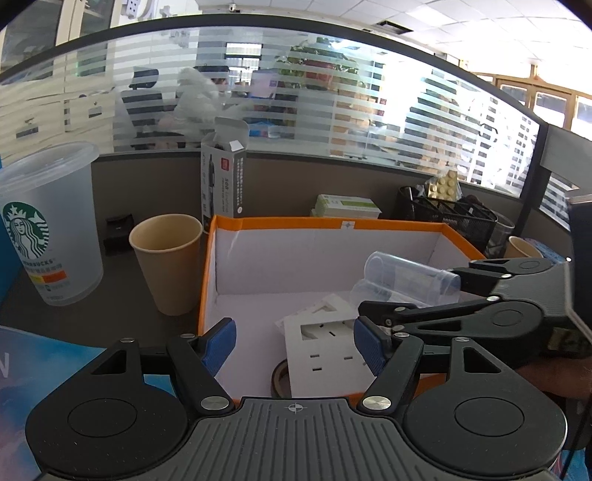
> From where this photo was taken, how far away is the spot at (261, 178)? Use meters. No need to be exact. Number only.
0.42
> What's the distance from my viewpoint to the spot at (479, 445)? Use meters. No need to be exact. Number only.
0.04
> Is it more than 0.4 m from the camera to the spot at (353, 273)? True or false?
false
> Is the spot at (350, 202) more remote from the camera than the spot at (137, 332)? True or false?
true
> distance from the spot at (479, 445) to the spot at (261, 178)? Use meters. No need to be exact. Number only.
0.42
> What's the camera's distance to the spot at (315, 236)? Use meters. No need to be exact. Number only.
0.29
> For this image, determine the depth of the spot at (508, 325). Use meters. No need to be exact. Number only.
0.10
